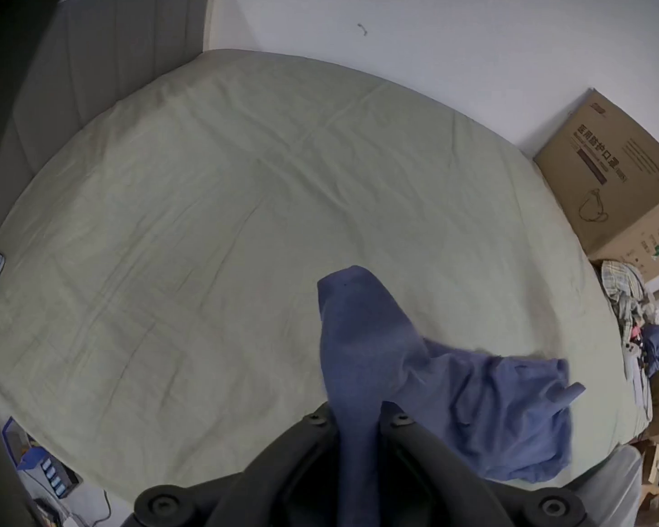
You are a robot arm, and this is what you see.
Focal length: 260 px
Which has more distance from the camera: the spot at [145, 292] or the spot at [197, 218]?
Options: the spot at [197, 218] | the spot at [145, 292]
the spot at [197, 218]
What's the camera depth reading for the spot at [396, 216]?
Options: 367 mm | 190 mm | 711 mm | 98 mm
367 mm
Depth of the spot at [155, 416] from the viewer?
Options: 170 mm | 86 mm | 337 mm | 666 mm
170 mm
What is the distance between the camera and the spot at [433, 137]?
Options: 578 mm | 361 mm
578 mm
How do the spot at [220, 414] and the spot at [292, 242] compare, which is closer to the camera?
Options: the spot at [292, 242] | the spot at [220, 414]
the spot at [220, 414]
